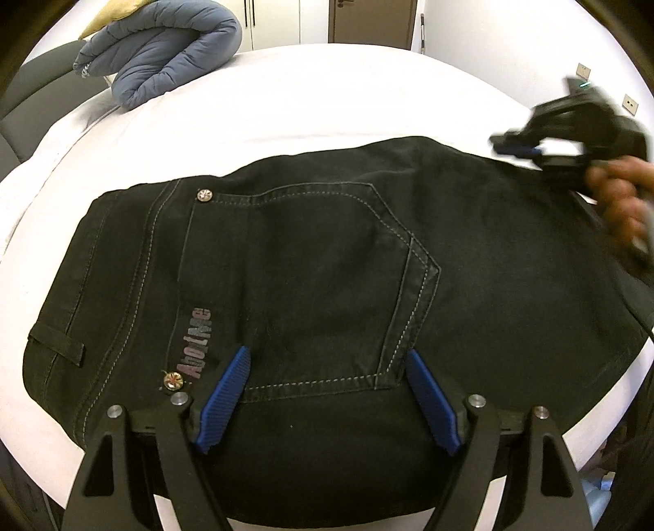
Question: Give the 3D distance separating pixel <431, 92> and pixel <391, 300>. Measure in mm. Answer in JSON.
Answer: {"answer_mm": 485}

Question: Which is nearest the camera out of pixel <403, 127> and pixel <260, 74>? Answer in JSON.
Answer: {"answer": "pixel <403, 127>"}

Question: From this vantage point, how far off is pixel <431, 92>? Measure in mm. Answer in JSON.
Answer: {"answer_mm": 368}

Question: I want to know how far pixel <529, 370> is from the camera. Measure in mm. Answer in JSON.
Answer: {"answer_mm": 106}

Question: Say the depth of pixel <487, 285>. Measure in mm. Answer in JSON.
Answer: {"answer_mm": 133}

Question: How far back from the lens is pixel <391, 300>? Measure in mm. Answer in JSON.
Answer: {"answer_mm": 132}

